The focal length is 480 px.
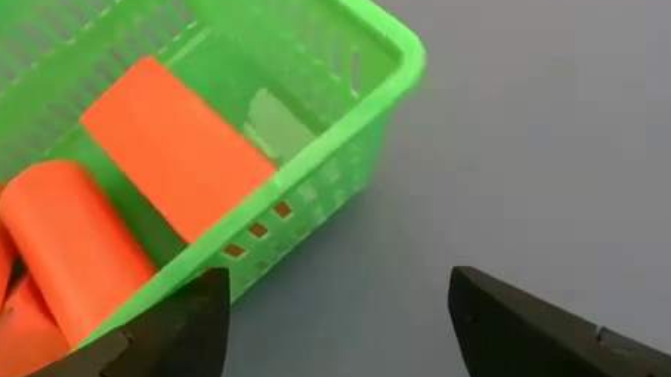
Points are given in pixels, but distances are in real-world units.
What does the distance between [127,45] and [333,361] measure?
0.13 metres

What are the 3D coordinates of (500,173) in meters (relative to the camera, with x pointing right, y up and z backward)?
(0.051, 0.004, -0.153)

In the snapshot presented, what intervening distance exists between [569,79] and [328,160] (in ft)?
0.34

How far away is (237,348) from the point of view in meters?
0.14

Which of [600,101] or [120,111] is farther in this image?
[600,101]

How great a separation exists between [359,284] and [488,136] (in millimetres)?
64

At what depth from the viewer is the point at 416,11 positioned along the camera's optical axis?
18.6 centimetres

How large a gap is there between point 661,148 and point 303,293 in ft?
0.38

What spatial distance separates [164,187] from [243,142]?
0.02 meters

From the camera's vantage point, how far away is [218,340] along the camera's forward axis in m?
0.09

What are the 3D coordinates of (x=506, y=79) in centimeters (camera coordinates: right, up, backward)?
(5.7, 3.7, -16.8)

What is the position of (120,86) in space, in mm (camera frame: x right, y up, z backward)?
(-65, 31, -140)

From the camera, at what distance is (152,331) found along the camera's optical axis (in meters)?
0.07

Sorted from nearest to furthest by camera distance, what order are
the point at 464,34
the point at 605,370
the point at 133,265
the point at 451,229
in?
the point at 605,370 → the point at 133,265 → the point at 451,229 → the point at 464,34

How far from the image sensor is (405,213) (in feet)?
0.50

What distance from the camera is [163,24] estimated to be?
171 millimetres

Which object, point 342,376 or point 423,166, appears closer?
point 342,376

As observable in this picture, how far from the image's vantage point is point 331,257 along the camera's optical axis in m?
0.15

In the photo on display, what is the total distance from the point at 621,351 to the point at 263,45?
133 millimetres

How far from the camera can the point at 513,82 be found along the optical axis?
0.17 meters

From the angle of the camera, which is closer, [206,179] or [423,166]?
[206,179]

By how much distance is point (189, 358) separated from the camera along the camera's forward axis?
2.90 inches

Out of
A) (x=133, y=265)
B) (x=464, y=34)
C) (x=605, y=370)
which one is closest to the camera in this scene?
(x=605, y=370)
